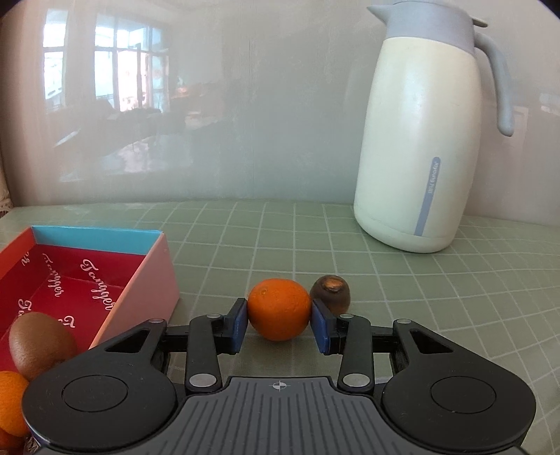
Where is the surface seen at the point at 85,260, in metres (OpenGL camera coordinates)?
(-0.165, -0.015, -0.178)

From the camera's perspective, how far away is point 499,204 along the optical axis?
329 mm

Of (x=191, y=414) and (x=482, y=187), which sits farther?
(x=482, y=187)

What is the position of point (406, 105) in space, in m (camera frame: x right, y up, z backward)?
(0.109, 0.117, -0.183)

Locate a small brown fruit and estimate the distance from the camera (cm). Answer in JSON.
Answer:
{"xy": [331, 293], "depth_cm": 16.3}

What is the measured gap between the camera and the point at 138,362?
0.06m

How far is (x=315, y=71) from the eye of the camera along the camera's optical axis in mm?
270

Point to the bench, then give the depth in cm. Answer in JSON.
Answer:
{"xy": [438, 301], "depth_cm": 18.5}

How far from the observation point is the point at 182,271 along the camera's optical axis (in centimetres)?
21.5

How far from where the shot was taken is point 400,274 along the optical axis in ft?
0.71

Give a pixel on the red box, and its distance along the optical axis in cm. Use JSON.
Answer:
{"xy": [88, 277], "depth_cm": 18.6}

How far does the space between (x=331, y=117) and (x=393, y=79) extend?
0.12 meters

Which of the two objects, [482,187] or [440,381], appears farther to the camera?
[482,187]

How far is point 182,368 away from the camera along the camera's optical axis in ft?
0.45

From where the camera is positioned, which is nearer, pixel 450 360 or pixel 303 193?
pixel 450 360

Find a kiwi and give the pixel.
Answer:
(40,345)

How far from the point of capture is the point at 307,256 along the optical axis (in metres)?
0.24

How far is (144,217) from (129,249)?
0.493 ft

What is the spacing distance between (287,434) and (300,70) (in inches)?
13.37

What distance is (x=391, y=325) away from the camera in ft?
0.55

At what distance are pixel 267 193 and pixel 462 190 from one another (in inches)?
9.75
